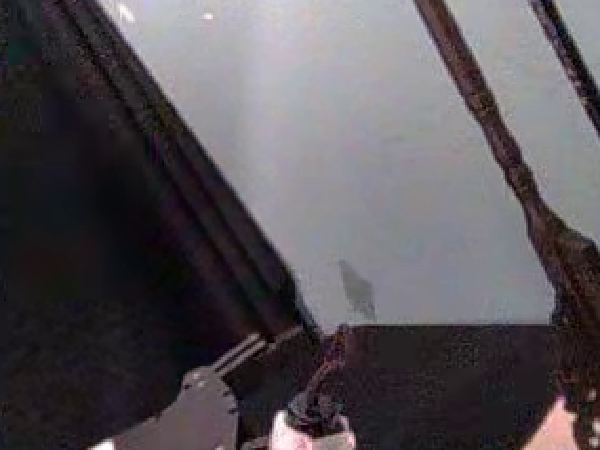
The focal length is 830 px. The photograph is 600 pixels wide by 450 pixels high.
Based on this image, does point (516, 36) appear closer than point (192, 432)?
No

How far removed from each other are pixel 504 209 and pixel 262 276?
1.479 feet

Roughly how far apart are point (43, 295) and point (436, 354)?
0.47 metres

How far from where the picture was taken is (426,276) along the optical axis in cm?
77.9

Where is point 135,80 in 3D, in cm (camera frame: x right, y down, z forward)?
(-20.0, -17.5, 101.2)

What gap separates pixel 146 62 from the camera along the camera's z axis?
100.4 cm

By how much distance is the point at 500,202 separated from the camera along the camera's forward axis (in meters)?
0.63

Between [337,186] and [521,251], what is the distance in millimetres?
229

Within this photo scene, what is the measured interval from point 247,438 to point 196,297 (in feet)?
1.96

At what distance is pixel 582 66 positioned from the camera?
0.33 meters

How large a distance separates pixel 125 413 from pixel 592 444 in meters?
0.67

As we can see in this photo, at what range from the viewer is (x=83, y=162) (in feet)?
3.28

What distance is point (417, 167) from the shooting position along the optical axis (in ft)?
2.27

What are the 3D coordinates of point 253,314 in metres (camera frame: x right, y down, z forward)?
(-0.058, 0.112, 1.028)

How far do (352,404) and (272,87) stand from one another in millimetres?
311

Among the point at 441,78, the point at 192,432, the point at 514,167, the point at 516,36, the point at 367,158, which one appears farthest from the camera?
the point at 367,158

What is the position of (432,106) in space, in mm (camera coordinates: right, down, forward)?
(99, -89, 633)

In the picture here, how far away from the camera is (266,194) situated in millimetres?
954

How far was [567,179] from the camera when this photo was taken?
557mm

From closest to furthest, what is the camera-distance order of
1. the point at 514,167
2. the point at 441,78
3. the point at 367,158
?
the point at 514,167 → the point at 441,78 → the point at 367,158

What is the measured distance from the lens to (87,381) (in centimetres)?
95.2

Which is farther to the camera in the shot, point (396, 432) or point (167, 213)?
point (167, 213)

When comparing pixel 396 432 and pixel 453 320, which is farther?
pixel 453 320
